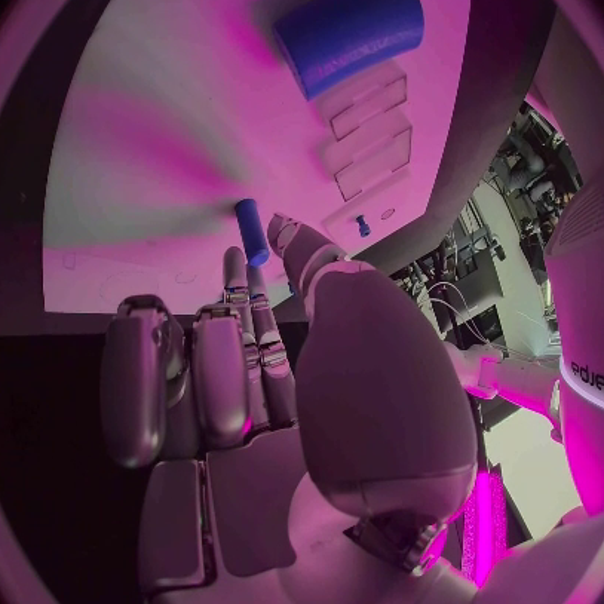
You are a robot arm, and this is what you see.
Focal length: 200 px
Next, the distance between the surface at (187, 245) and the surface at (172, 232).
I'd say 2.3 cm.

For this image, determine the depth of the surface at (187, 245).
Maybe 16.0 cm.

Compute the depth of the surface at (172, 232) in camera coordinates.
Around 13.7 cm.

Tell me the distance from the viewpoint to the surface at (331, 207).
Roughly 20.3 cm.

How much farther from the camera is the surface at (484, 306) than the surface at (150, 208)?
104.3 cm, approximately.

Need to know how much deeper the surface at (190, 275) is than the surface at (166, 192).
Close to 9.4 cm.

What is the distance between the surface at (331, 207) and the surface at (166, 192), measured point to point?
Somewhere around 15.5 cm.

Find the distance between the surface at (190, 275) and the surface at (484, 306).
About 179.6 cm apart.

